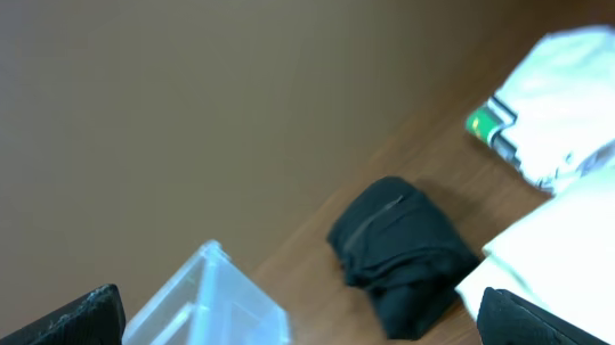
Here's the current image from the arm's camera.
I want to know how far the spot at pixel column 366, row 81 is from the spot at pixel column 445, row 206. (Unit: mm)
272 mm

Say which is nearer to the lens: the spot at pixel column 434, row 326 or the spot at pixel column 366, row 81.
the spot at pixel column 434, row 326

Quick one: how much further out is the spot at pixel column 16, row 239 than the spot at pixel column 484, row 125? (Unit: mm)
208 mm

As seen in the photo, which lies farther from the camera: the spot at pixel column 436, row 227 or the spot at pixel column 14, row 228?
the spot at pixel column 14, row 228

How far does the spot at pixel column 14, row 228 sit from the spot at pixel column 484, row 125? (Unit: mm)
689 mm

I want to know how far the spot at pixel column 445, row 206 is from the camera. (Unit: mm)
385 mm

